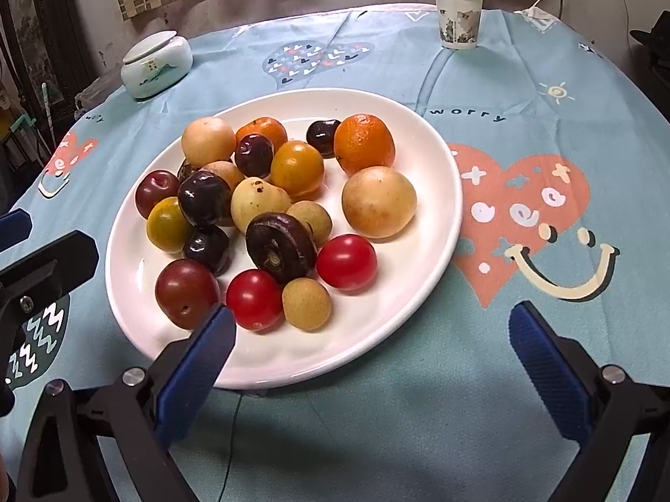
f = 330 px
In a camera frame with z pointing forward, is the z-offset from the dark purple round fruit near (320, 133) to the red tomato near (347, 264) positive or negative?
negative
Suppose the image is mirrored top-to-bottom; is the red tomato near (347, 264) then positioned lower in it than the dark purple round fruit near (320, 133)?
no
